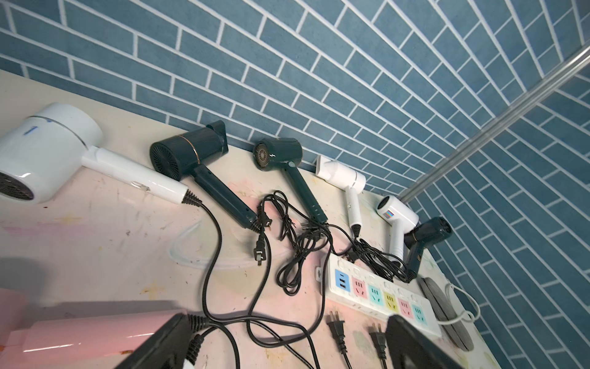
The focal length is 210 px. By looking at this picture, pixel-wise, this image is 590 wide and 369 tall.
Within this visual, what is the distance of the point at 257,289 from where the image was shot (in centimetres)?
32.6

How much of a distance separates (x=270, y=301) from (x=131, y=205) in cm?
24.7

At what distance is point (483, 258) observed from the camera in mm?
639

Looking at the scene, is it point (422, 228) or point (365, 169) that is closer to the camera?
point (422, 228)

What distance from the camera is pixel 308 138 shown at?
56.0cm

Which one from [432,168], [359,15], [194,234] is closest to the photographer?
[194,234]

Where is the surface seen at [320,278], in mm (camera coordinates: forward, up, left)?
(400, -148, -61)

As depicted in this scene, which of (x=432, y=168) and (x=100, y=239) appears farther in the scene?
(x=432, y=168)

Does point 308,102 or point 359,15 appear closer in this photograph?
point 359,15

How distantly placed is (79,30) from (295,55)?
0.352 metres

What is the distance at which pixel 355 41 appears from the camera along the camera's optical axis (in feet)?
1.342

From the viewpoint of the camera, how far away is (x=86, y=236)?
0.253m

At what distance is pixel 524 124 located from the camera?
0.606m

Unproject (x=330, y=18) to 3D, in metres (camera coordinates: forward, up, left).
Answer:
(0.372, 0.299, -0.074)

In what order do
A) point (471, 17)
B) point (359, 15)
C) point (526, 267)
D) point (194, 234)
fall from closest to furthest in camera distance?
1. point (194, 234)
2. point (359, 15)
3. point (471, 17)
4. point (526, 267)

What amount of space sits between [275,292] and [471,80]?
670 millimetres

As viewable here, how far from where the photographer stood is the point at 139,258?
26.9cm

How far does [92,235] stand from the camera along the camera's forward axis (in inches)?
10.15

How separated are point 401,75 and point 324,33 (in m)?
0.218

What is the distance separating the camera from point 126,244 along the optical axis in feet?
0.888

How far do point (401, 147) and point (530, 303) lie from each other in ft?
1.691

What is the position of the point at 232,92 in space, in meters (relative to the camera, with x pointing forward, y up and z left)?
(0.434, 0.203, 0.119)

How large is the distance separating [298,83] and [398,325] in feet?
1.499
